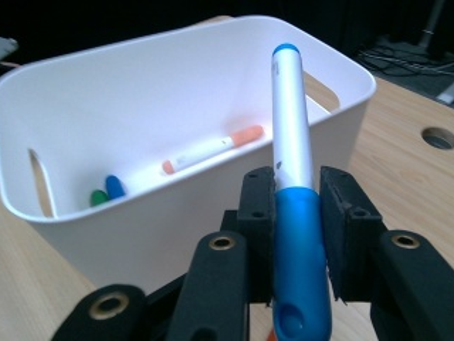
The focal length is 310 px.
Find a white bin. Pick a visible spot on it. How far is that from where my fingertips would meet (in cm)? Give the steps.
Where the fingertips would meet: pixel (294, 188), depth: about 11.2 cm
White bin: pixel (108, 107), depth: about 29.8 cm
Forward = object depth - fingertip depth = 29.8 - 11.2 = 18.6 cm
Right of the fingertips: about -16.6 cm
Down from the fingertips: about -6.8 cm
Straight-line distance = sqrt(forward^2 + right^2 + down^2) = sqrt(18.6^2 + (-16.6)^2 + (-6.8)^2) = 25.8 cm
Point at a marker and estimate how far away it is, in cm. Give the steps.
Position in the image: (207, 149)
Opposite edges: (164, 167), (261, 128)
Size in pixels = sqrt((261 - 164)^2 + (167 - 128)^2) = 105 px
Real size: about 13.0 cm
Depth = focal length * real size / size in pixels = 310 * 13.0 / 105 = 38.4 cm
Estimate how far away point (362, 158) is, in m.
0.39
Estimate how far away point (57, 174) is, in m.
0.28
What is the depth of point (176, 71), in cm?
31.7
